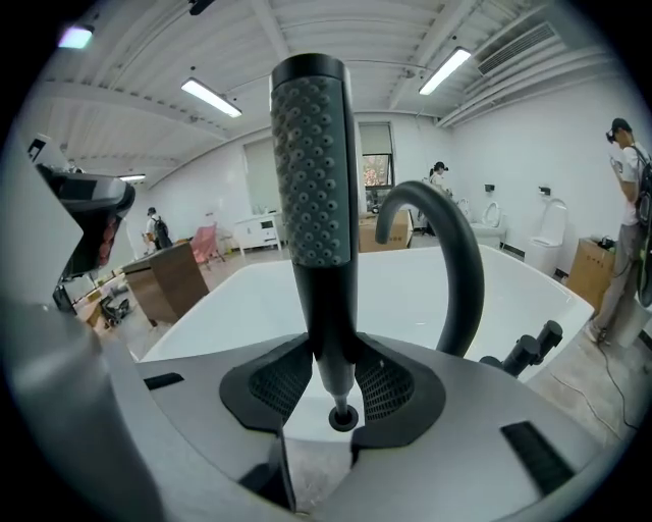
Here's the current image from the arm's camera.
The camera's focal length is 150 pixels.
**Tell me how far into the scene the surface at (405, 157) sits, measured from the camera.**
Maybe 2.898 metres.

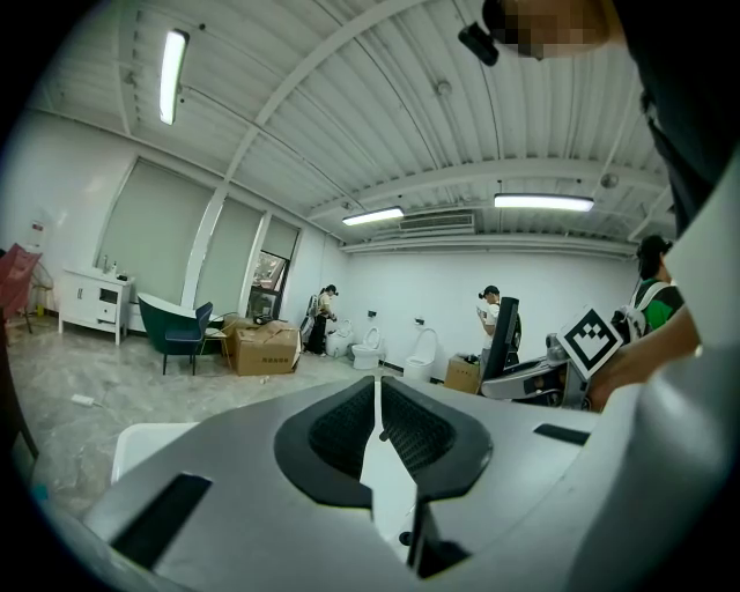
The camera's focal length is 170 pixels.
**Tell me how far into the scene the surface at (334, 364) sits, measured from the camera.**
Maybe 3.055 metres.

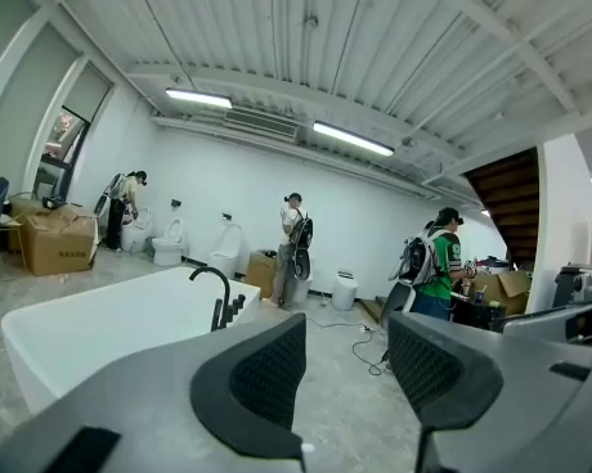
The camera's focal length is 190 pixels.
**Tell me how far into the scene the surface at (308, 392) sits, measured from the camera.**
Maybe 1.272 metres.

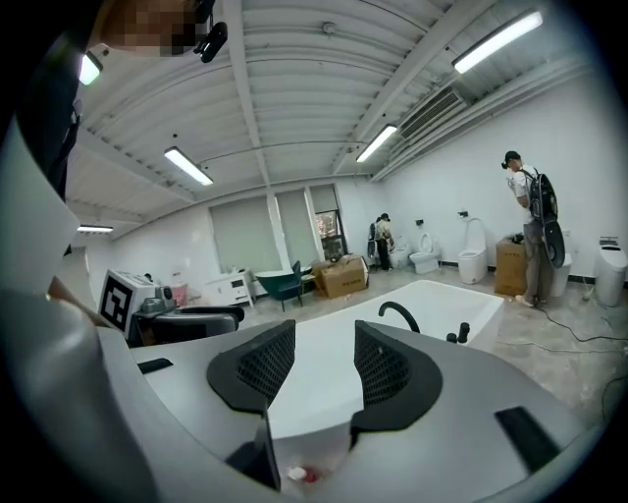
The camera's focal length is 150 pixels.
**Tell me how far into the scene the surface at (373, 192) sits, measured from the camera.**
Maybe 4.155 metres.

